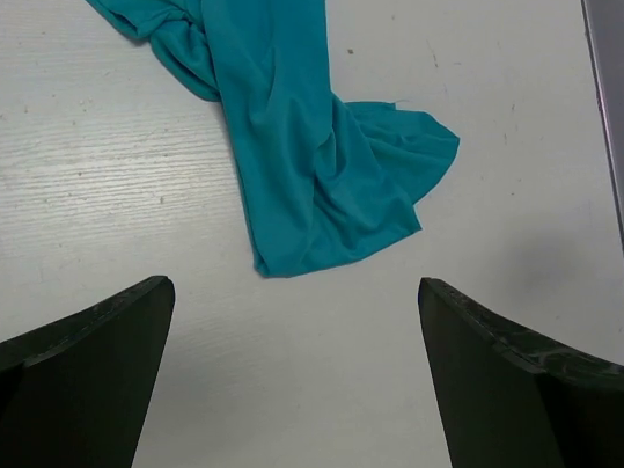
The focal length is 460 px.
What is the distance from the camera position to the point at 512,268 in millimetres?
559

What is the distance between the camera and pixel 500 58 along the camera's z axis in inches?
22.42

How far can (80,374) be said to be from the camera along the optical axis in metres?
0.093

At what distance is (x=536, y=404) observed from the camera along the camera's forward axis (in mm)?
72

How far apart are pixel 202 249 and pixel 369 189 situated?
0.177 m

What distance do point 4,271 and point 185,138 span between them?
18.2 cm

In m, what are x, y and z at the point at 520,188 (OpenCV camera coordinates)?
(0.262, -0.058, 0.571)

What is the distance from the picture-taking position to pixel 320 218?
44.4 centimetres

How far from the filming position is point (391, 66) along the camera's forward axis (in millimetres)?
504

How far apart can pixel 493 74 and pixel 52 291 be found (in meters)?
0.538

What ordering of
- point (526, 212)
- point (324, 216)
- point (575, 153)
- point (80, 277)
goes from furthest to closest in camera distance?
point (575, 153), point (526, 212), point (324, 216), point (80, 277)

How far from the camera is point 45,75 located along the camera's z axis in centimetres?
36.8

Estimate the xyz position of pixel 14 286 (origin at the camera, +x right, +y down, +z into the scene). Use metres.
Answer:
(-0.234, 0.041, 0.353)

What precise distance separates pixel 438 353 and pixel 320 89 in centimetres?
32.5

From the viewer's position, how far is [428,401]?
502 mm

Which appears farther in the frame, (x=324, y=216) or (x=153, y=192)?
(x=324, y=216)

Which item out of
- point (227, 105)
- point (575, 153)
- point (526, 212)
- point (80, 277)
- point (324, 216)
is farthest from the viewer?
point (575, 153)

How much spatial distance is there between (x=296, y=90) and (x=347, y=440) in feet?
1.131

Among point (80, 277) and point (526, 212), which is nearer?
point (80, 277)

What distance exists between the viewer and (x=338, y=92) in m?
0.475

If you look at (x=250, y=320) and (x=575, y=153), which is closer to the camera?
(x=250, y=320)

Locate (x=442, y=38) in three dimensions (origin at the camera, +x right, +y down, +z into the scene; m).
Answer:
(0.154, -0.229, 0.534)

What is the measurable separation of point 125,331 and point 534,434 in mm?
94
